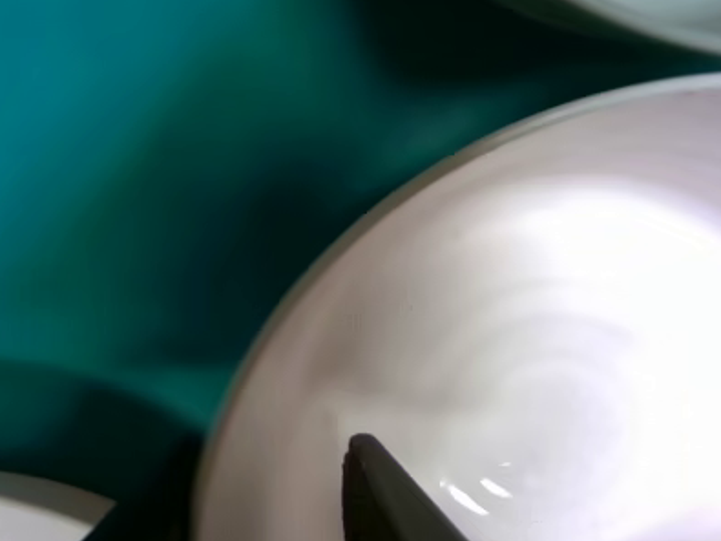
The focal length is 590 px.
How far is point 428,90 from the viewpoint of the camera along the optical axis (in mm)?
111

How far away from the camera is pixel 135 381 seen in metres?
0.118

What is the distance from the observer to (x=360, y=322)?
0.106m

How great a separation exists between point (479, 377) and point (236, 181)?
0.057 metres

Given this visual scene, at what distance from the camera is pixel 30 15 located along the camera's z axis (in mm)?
104

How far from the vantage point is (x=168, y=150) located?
4.34 inches

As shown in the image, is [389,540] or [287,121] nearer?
[389,540]

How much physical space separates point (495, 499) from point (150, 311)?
0.075 meters

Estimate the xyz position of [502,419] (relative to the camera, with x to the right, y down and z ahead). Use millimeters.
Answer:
(25, 26, 111)

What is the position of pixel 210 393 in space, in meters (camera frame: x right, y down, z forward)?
(-0.031, 0.025, 0.120)

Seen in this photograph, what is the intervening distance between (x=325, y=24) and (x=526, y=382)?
0.243 feet

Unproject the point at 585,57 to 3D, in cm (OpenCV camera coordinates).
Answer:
(4.0, -3.9, 11.3)

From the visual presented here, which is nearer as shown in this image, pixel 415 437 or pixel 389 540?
pixel 389 540

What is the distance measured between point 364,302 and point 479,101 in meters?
0.043

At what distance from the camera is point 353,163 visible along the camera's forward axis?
4.44 inches

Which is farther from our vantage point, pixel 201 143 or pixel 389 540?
pixel 201 143

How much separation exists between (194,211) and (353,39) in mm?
44

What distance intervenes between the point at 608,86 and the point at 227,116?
7.0cm

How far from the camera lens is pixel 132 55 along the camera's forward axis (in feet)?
0.349

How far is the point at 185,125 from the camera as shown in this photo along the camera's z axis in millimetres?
110

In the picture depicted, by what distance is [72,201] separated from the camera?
0.111m
